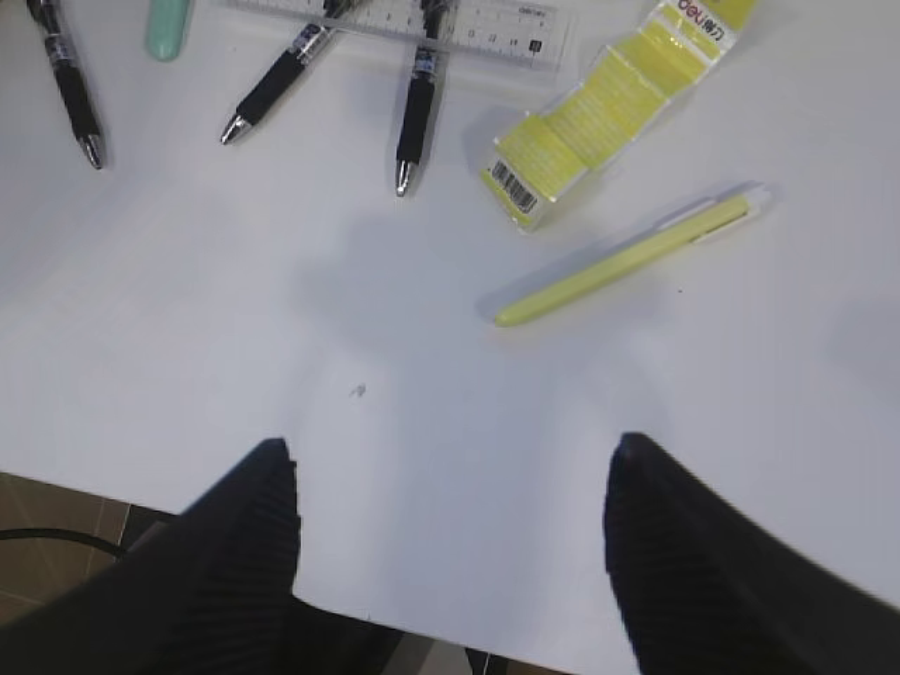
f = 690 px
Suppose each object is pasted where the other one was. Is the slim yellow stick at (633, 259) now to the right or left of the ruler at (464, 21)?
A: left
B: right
A
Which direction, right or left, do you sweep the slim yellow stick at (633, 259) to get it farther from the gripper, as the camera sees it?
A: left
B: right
B
